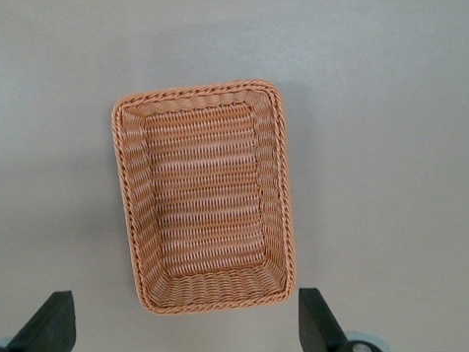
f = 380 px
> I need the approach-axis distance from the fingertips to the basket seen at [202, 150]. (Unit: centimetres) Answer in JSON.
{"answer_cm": 43.7}
